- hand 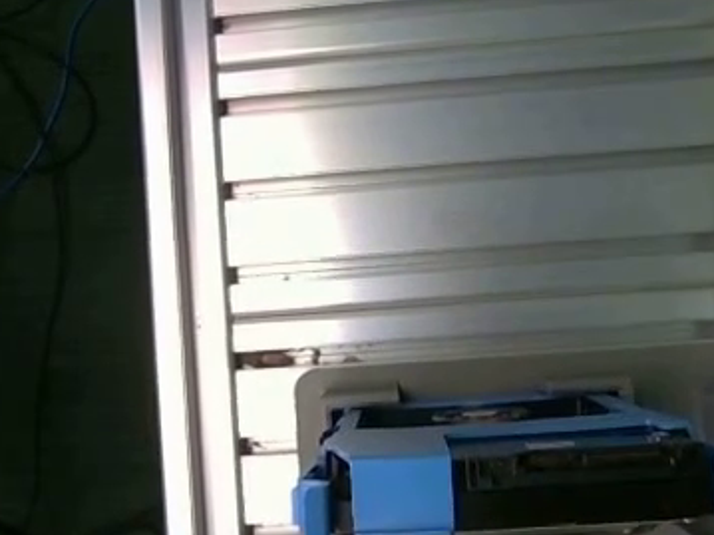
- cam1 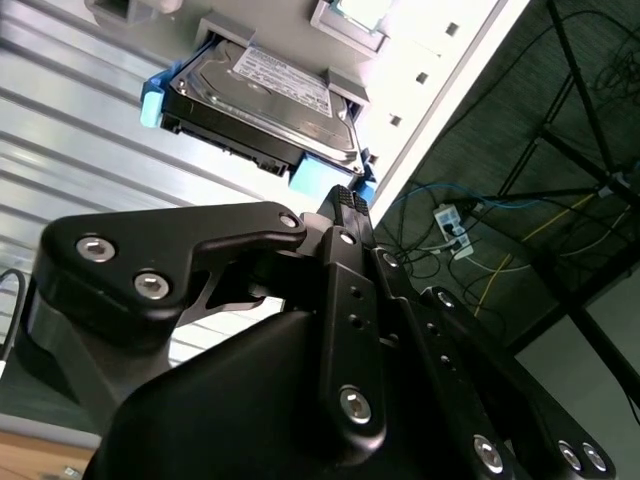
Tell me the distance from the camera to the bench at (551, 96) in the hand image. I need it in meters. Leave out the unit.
0.365
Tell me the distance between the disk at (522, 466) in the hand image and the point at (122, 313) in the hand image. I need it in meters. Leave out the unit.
1.087
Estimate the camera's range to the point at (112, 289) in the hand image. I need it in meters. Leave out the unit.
1.216
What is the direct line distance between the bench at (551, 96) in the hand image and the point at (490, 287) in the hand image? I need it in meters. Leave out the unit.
0.093
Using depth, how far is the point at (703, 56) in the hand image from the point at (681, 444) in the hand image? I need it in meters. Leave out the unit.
0.226
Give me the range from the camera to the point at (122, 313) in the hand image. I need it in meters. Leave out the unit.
1.213
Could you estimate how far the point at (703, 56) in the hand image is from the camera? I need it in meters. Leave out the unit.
0.362
